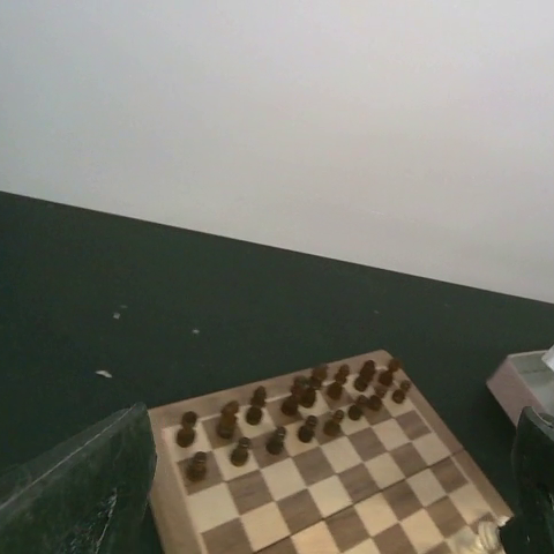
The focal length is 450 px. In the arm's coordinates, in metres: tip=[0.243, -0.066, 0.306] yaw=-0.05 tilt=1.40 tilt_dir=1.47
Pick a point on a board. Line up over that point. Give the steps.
Board: pixel (394, 485)
Where the gripper would land: below the picture
Gap right in the picture ≈ 0.144 m
Gap up in the picture ≈ 0.164 m
Picture right, in the arm's axes = (cos(yaw), sin(yaw)) = (cos(-0.05), sin(-0.05)) = (0.999, -0.050)
Picture up, in the arm's axes = (-sin(yaw), cos(yaw)) = (0.050, 0.999)
Move = gap right · picture right + gap up · picture up = 0.144 · (0.999, -0.050) + 0.164 · (0.050, 0.999) = (0.152, 0.157) m
Goal = tip + move = (0.243, -0.066) + (0.152, 0.157) = (0.395, 0.091) m
Length of the move = √(0.152² + 0.157²) = 0.219 m
Lined up before moving (within 0.02 m)? 0.219 ≥ 0.02, so no
